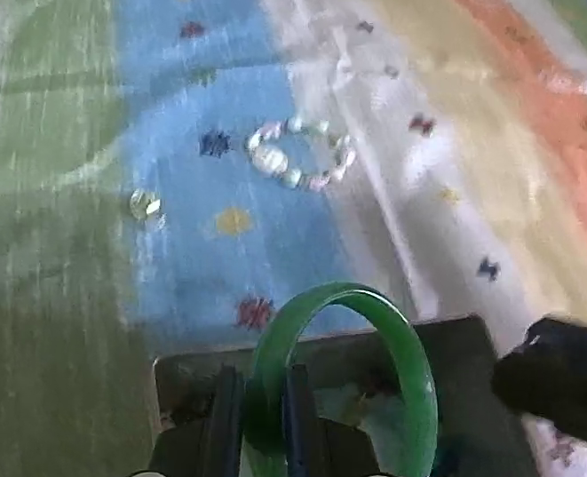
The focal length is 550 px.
> Find the depth of the surface at <19, 377>. (Unit: cm)
22.1cm.
> Report the depth value at the surface at <579, 67>. (Unit: cm)
49.2cm.
> Work out how far the surface at <29, 361> is from the camera's viewpoint. (Unit: cm)
22.6cm.
> What's the depth to the surface at <195, 39>? (Unit: cm)
38.0cm.
> For this image, determine the depth of the surface at <330, 80>. (Unit: cm)
37.7cm.
> Give me the range from the camera to the surface at <134, 241>. (Unit: cm)
28.2cm.
> Can you estimate how far the surface at <19, 377> is from the surface at <195, 39>? (Unit: cm)
26.9cm.
> How far is the surface at <266, 92> from me, looking through this camera? (Unit: cm)
35.9cm.
